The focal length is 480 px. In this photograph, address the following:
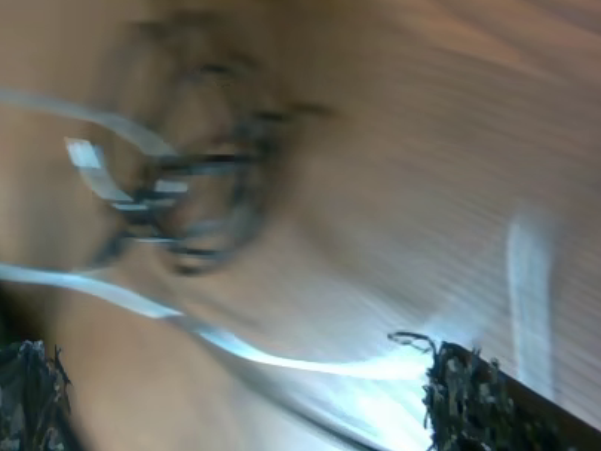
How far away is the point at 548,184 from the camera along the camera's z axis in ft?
0.700

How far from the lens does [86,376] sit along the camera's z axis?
0.398m

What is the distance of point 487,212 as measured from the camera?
0.740ft

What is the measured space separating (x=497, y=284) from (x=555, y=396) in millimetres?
48

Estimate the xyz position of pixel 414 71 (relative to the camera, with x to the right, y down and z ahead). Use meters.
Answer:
(0.056, -0.077, 0.251)

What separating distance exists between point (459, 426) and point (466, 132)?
174 mm

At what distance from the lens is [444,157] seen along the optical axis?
0.239 m

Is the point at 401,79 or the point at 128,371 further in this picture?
the point at 128,371

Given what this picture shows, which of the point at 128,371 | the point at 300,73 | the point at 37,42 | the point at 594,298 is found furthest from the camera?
the point at 37,42

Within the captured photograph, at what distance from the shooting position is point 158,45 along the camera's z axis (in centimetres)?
37.7

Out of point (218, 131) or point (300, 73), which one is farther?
point (218, 131)

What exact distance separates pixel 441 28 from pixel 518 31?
0.115 ft

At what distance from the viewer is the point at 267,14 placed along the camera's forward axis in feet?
1.023

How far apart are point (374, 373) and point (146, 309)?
18.9 centimetres

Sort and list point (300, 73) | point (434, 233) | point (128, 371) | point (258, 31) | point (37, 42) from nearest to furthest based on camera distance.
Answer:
point (434, 233) < point (300, 73) < point (258, 31) < point (128, 371) < point (37, 42)

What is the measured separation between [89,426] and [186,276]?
17.6cm

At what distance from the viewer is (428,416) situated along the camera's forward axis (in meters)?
0.232

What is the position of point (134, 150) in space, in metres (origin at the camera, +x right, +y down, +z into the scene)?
(-0.138, -0.062, 0.384)

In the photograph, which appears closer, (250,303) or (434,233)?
(434,233)

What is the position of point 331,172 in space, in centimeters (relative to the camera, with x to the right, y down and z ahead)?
(1.6, -2.9, 27.4)

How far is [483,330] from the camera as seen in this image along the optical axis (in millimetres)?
223

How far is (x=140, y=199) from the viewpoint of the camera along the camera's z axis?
1.228 feet

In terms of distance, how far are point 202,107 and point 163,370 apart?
0.631 ft
